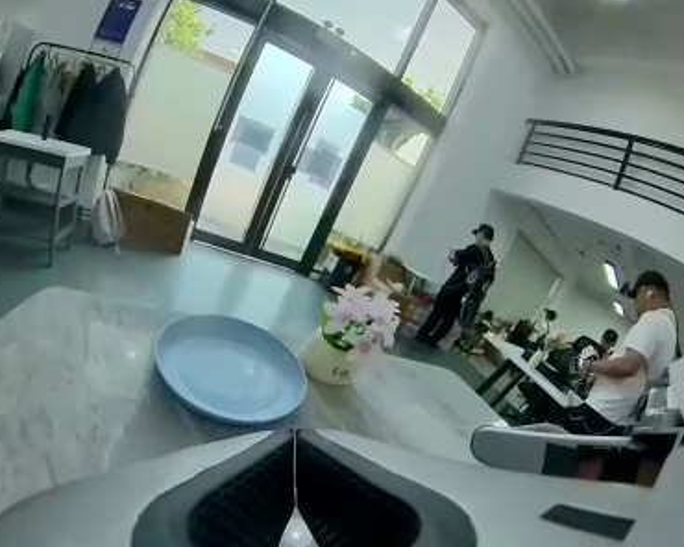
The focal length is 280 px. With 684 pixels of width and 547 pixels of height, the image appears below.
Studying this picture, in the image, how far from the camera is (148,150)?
216.7cm

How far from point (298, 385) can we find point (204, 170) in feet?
8.955

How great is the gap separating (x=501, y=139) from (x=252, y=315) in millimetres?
4126

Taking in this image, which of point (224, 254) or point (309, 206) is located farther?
point (309, 206)

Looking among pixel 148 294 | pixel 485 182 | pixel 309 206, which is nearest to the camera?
pixel 148 294

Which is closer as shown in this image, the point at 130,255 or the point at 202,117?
the point at 130,255

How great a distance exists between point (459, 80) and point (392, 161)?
1.535m

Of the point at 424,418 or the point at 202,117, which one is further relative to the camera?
the point at 202,117

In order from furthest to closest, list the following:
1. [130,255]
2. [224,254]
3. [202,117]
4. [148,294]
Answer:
[224,254] → [202,117] → [130,255] → [148,294]

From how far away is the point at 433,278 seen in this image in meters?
3.994

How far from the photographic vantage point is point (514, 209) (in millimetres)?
4412

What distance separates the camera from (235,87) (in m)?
2.327

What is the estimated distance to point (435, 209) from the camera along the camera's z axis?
3.617 meters

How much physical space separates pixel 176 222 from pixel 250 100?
1.442 meters

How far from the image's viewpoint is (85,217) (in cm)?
183.2

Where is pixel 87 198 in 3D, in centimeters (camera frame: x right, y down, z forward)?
(-208.5, -68.7, 172.4)

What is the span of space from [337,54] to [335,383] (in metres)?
3.293

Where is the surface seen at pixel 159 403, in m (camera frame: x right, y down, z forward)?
(-0.217, 0.159, 0.271)

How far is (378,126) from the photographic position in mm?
3157

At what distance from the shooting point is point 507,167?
12.697 ft

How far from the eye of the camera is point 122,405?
23.6 centimetres

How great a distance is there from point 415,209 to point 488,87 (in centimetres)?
201.2

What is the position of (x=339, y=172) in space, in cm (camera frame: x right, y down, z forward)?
(-1.2, -117.2, 319.3)
